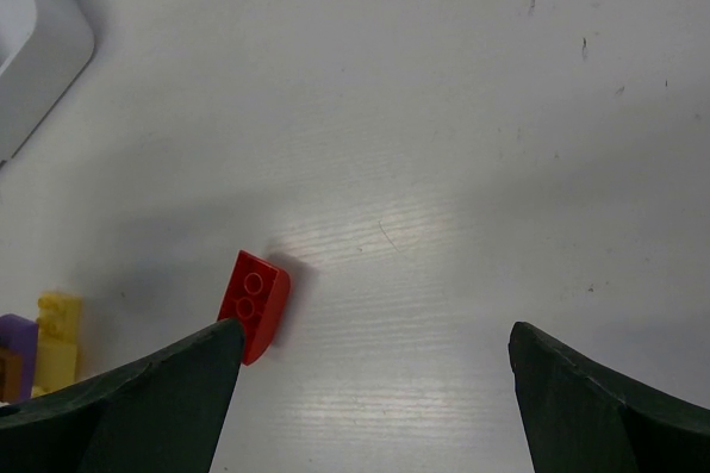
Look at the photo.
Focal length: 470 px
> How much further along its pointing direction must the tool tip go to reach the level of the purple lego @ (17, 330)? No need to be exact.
about 9cm
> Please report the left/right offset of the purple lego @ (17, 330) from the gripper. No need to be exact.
left 26cm
